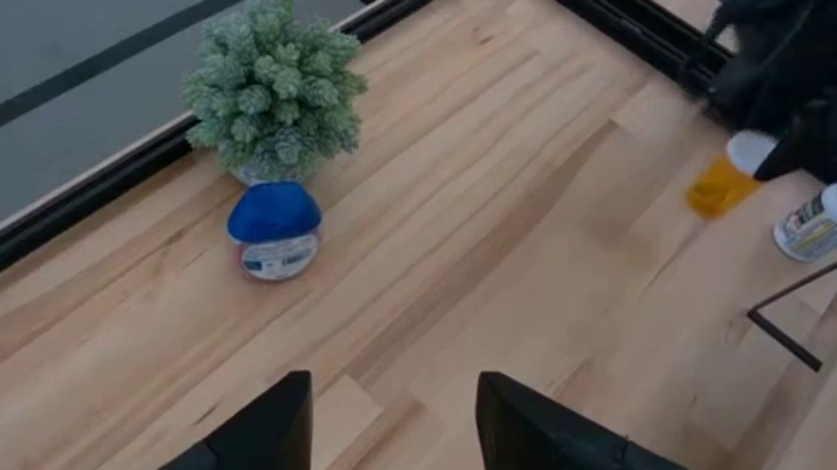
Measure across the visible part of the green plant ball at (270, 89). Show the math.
Physical size: about 14.4 cm
Edges: (203, 43), (356, 148)
Size in pixels = sqrt((356 - 203)^2 + (148 - 43)^2) = 186 px
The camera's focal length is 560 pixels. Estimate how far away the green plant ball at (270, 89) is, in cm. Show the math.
Depth = focal length * physical size / size in pixels = 560 * 14.4 / 186 = 43.4 cm
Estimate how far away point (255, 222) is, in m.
0.405
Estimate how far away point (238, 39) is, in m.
0.410
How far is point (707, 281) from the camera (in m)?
0.533
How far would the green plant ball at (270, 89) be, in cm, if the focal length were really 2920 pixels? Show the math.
Depth = focal length * physical size / size in pixels = 2920 * 14.4 / 186 = 226.1 cm
